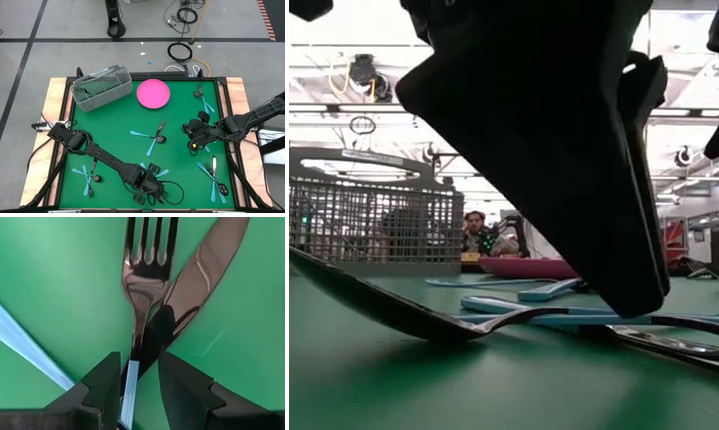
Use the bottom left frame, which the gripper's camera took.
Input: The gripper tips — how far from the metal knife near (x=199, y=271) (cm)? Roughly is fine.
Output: It measures 5 centimetres.
